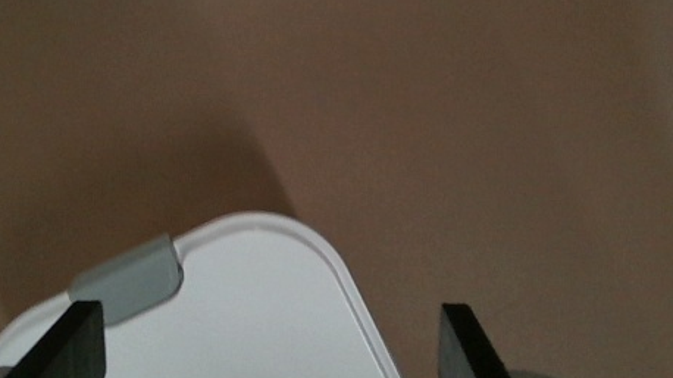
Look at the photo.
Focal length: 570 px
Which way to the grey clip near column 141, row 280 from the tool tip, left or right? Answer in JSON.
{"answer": "left"}
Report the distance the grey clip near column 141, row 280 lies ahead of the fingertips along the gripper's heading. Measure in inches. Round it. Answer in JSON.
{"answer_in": 6}
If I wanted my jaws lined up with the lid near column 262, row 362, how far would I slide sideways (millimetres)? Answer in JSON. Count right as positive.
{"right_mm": -17}
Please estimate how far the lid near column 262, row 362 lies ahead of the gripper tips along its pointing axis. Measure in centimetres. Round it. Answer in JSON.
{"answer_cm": 17}
